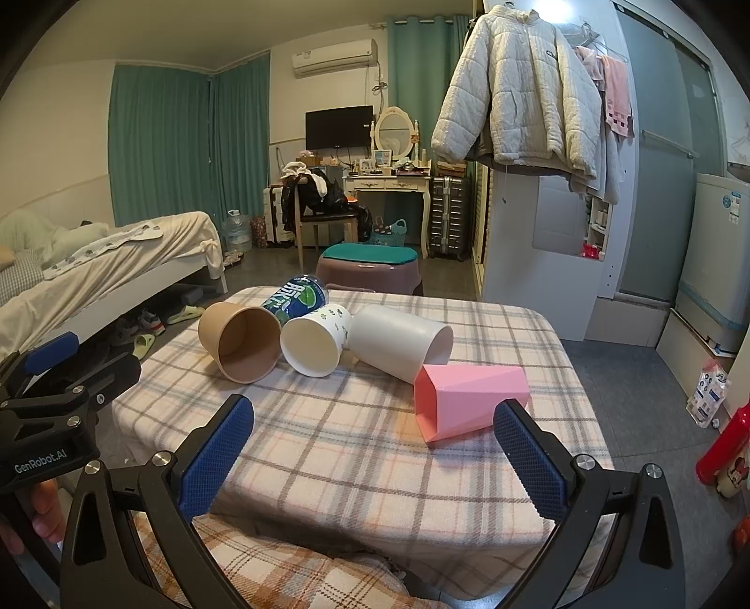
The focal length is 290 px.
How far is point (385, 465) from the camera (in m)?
0.216
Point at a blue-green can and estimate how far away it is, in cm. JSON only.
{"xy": [303, 294], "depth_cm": 38.1}
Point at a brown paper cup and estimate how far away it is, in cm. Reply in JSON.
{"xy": [240, 337], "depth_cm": 36.3}
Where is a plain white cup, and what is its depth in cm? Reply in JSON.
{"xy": [394, 341], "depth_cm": 29.0}
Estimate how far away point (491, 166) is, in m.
0.959
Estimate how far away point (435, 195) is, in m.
2.190
